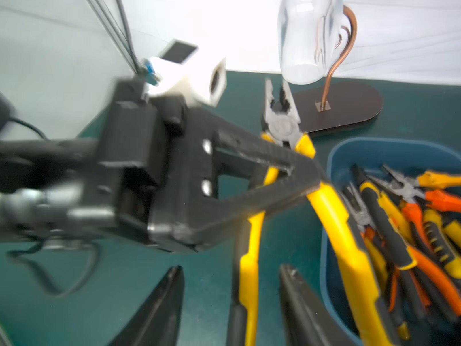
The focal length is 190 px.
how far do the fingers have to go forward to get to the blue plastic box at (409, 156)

0.213 m from the fingertips.

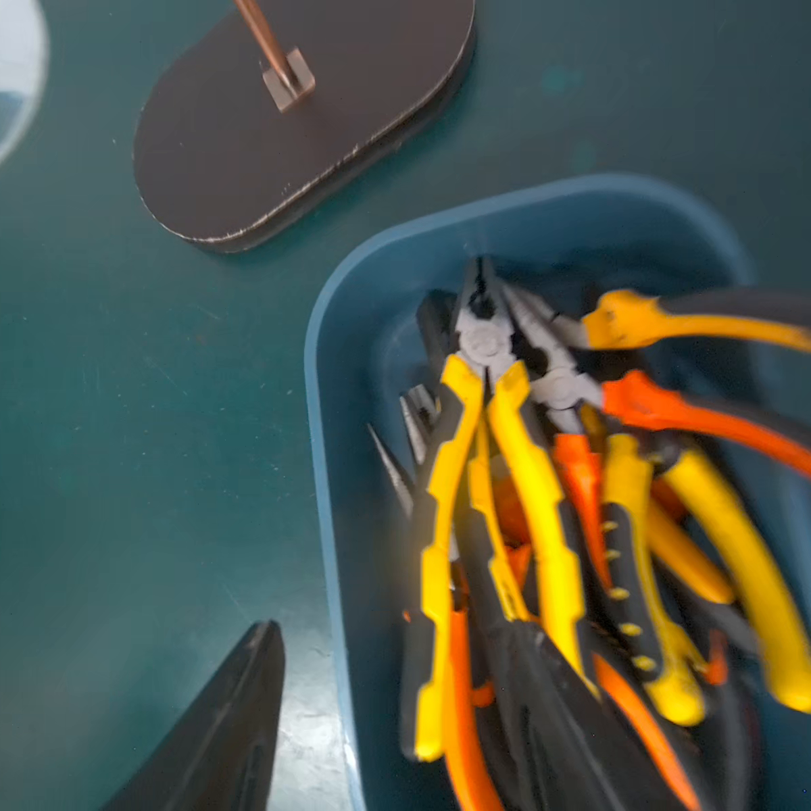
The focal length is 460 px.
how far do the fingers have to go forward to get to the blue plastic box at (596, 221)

0.134 m from the fingertips.

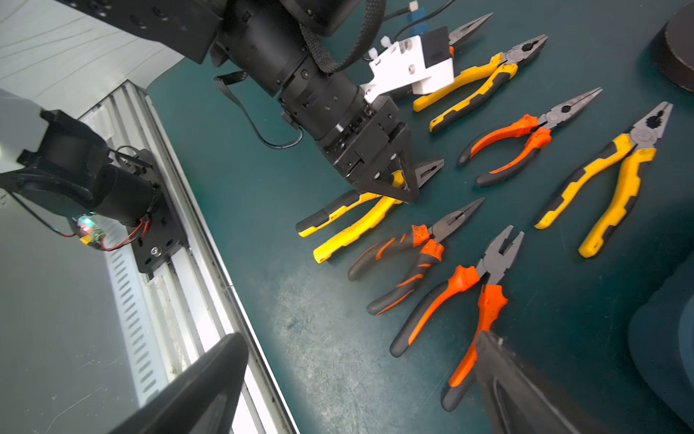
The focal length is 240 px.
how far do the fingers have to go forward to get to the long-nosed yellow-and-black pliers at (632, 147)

0.184 m from the fingertips.

